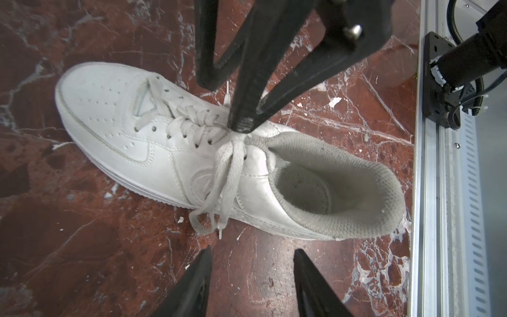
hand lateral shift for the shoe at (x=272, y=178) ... Right 14 millimetres.
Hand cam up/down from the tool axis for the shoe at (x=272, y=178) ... Up.
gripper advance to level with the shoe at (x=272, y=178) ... 38 millimetres.
